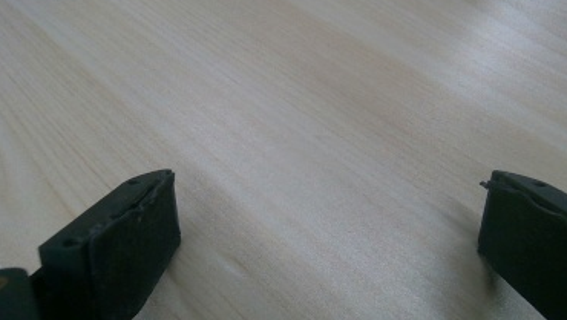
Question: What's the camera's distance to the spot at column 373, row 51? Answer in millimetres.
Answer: 135

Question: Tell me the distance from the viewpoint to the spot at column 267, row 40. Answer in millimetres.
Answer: 139

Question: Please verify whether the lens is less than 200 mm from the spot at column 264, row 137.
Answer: yep

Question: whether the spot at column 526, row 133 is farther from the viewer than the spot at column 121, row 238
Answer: yep

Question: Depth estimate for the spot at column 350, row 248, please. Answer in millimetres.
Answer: 99

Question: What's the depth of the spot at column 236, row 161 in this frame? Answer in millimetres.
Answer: 114

